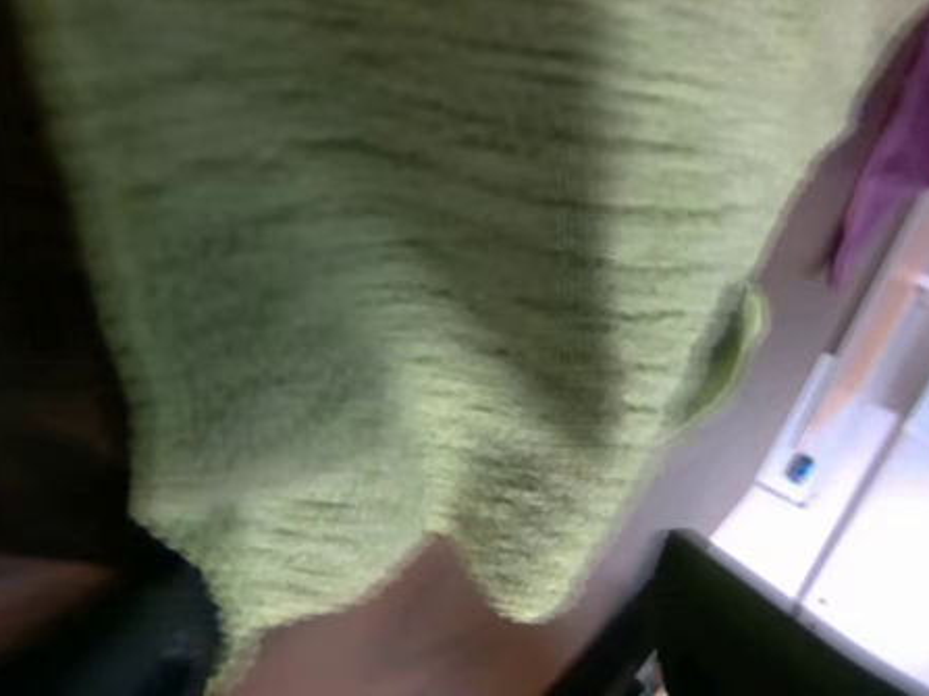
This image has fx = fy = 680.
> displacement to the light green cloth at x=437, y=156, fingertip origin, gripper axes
Right by 2 mm / up by 54 mm / forward by 11 mm.
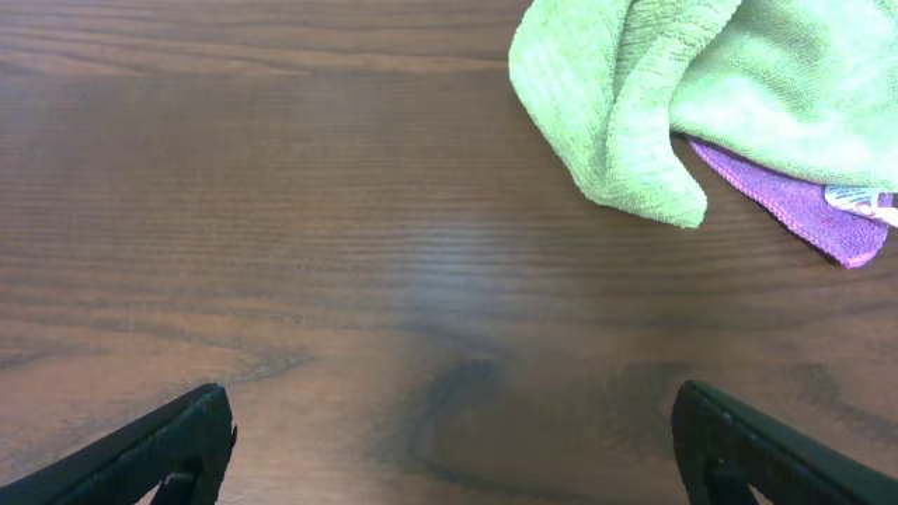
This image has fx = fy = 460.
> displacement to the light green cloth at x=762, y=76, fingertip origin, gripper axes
Right by 157 mm / up by 57 mm / forward by 170 mm.
